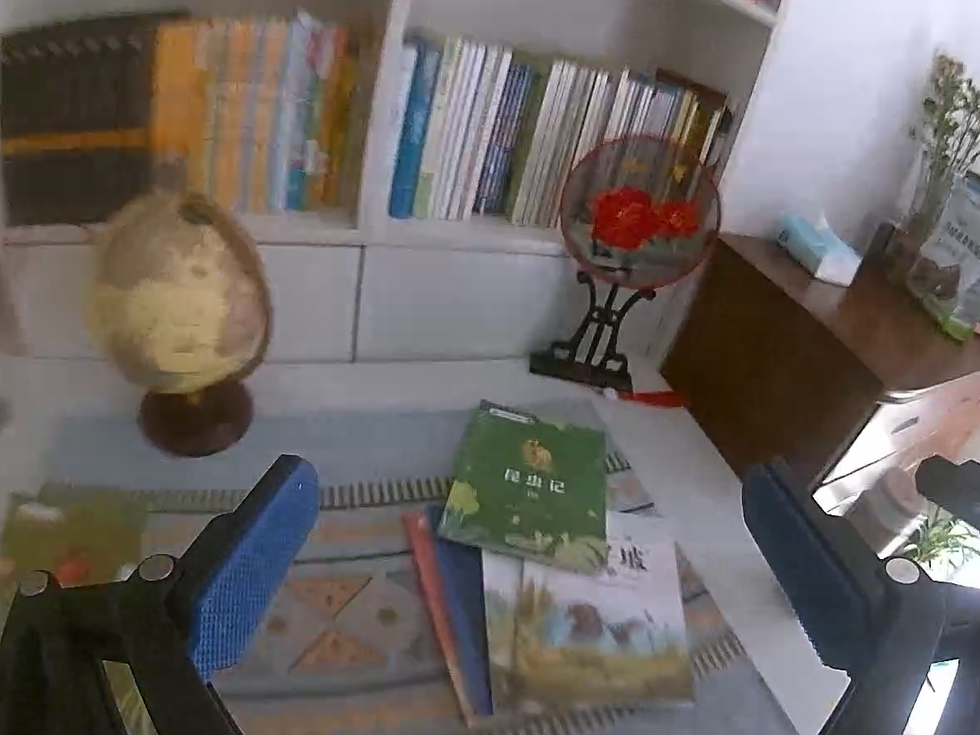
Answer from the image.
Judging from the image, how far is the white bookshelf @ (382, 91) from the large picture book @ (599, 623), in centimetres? 55.9 cm
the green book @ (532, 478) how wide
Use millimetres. 170 mm
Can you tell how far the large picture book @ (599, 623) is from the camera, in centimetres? 39.9 cm
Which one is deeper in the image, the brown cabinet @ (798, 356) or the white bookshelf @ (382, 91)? the brown cabinet
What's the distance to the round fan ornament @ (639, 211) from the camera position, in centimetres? 61.7 cm
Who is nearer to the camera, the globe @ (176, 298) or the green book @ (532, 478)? the globe
